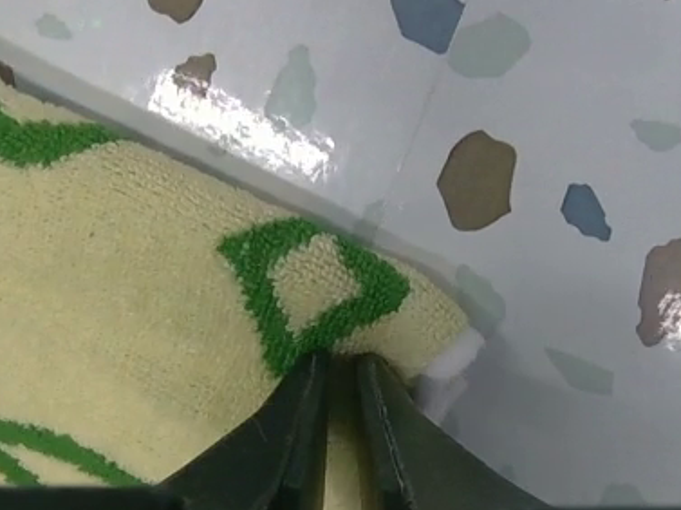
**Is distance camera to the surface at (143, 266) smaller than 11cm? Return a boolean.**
False

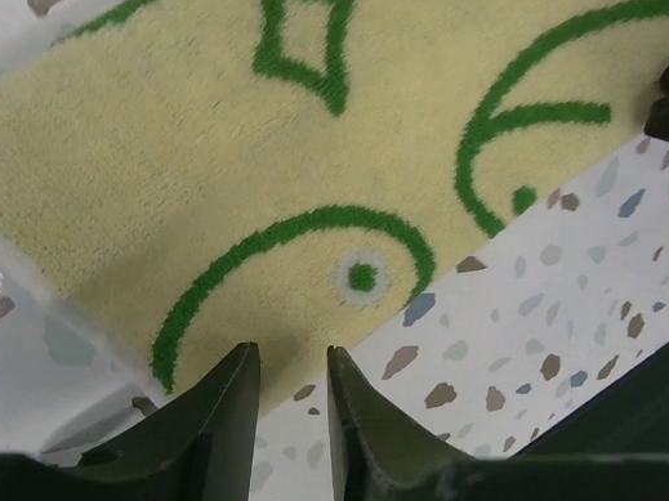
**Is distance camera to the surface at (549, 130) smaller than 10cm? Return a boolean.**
False

